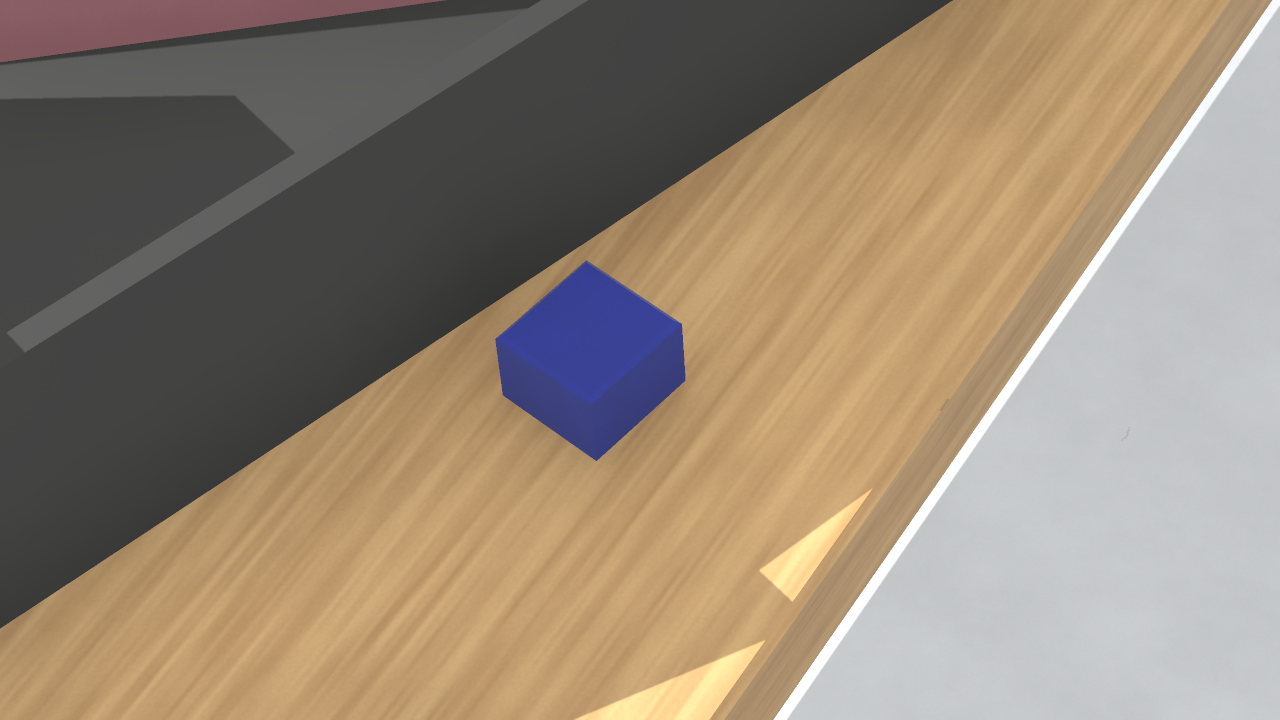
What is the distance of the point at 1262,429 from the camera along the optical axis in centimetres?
149.5

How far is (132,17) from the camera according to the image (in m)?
0.81

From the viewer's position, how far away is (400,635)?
0.71m

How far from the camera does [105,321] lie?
68.1 centimetres

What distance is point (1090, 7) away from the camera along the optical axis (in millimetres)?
818

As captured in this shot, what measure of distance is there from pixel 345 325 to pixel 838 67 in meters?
0.15

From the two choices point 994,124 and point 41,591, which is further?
point 994,124

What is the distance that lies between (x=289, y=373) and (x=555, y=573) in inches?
2.90

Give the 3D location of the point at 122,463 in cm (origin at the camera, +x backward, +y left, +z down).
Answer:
(-71.3, 11.0, 2.2)

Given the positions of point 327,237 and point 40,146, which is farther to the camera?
point 40,146

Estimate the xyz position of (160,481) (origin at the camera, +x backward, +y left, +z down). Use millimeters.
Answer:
(-726, 104, 26)

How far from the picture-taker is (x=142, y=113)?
0.81m

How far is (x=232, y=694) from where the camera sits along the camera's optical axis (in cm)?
70.6

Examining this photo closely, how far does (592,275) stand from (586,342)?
0.063 feet

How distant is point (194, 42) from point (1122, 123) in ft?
0.74

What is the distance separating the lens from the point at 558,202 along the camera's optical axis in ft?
2.50

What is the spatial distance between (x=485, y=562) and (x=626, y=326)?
0.06 m

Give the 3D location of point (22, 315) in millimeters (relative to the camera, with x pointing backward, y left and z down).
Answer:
(-771, 142, -10)

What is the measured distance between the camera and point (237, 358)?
2.355 ft

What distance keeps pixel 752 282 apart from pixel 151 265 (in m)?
0.15

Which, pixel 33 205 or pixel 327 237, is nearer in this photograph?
pixel 327 237
